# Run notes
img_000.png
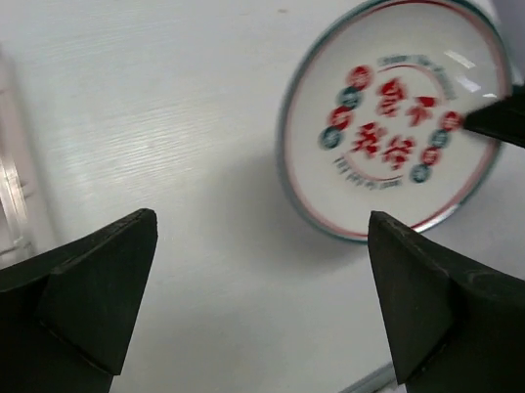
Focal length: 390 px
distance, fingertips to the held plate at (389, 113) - 0.200 m.
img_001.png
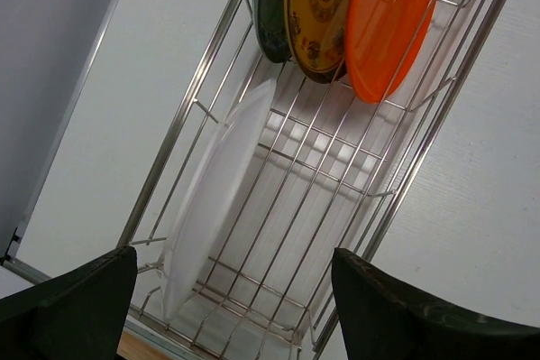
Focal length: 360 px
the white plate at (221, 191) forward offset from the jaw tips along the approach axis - 0.047 m.
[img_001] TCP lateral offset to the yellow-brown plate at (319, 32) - Right by 0.070 m.
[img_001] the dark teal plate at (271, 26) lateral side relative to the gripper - Right.
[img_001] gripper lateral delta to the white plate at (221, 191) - Left by 0.007 m.
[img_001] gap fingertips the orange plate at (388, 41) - 0.301 m.
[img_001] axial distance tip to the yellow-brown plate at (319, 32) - 0.243 m.
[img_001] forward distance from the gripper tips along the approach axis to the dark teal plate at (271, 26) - 0.222 m.
